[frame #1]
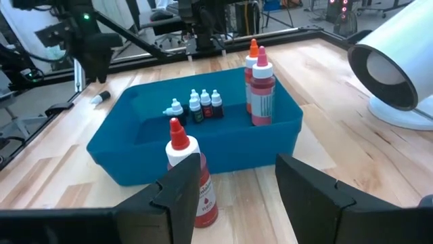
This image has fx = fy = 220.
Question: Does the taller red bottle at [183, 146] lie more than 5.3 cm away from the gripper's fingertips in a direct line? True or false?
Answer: true

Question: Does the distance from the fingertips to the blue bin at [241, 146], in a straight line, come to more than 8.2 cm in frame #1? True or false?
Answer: true

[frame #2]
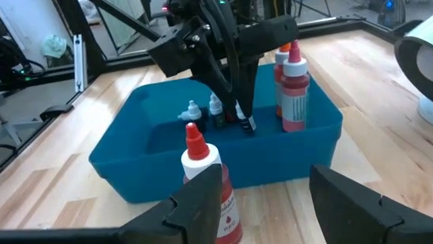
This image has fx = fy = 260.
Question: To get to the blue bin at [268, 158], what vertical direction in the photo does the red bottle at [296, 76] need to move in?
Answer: down

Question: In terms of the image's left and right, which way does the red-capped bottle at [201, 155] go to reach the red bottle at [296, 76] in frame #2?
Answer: right

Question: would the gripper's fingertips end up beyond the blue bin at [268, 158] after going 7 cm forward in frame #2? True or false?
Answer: false

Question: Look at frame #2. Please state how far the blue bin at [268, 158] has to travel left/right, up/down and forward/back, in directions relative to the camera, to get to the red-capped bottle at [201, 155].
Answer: left: 5.3 cm, up: 1.0 cm, back: 7.8 cm

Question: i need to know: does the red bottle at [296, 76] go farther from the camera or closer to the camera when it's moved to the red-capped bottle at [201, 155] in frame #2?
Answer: closer

